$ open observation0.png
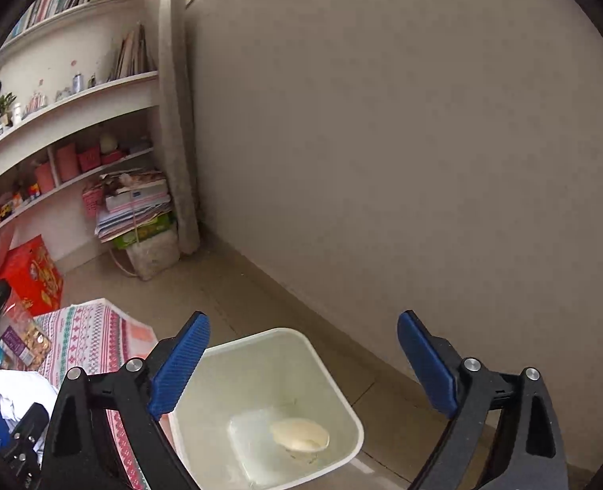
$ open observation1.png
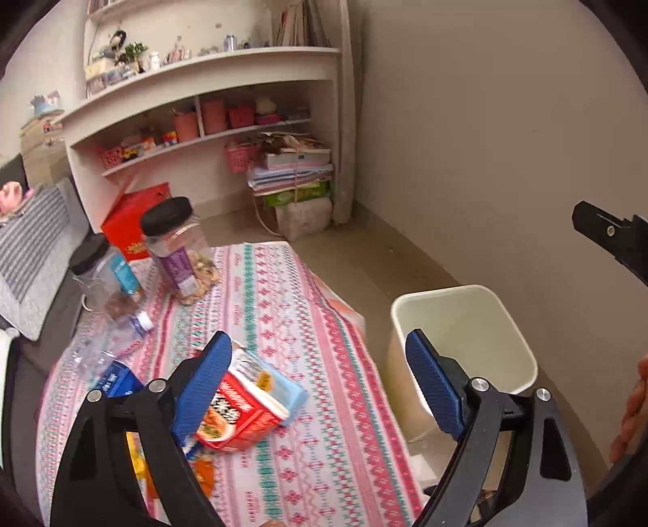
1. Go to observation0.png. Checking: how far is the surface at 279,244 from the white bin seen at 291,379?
33.8 cm
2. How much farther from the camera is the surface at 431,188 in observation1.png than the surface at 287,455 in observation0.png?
33.1 cm
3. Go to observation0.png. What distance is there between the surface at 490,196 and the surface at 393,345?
35.1 cm
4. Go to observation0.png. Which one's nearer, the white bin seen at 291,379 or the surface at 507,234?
The surface at 507,234
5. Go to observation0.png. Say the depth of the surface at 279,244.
63.0 cm
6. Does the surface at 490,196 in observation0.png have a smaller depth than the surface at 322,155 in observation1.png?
Yep
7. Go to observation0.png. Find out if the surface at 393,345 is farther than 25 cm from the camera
Yep
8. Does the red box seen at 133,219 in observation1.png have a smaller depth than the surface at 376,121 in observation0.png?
Nope
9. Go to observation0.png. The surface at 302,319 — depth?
67.2 cm
